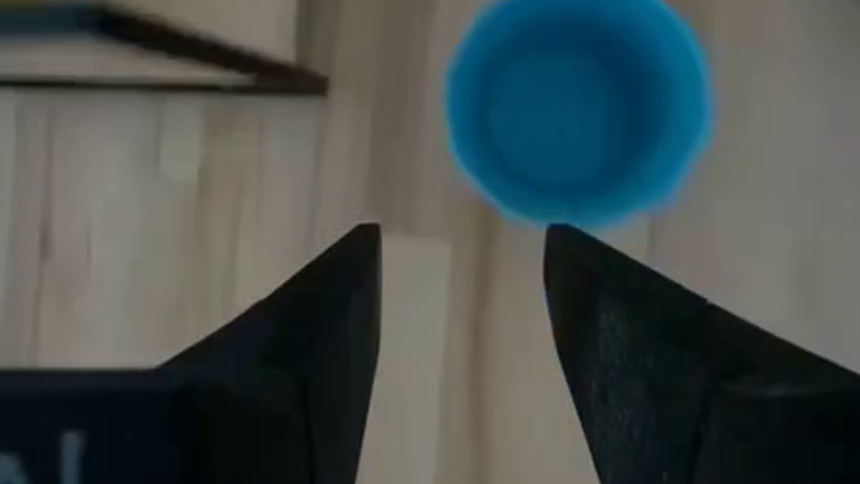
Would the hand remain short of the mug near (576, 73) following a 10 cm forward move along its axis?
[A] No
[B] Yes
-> [B]
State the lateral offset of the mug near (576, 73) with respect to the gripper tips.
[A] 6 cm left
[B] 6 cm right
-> [B]
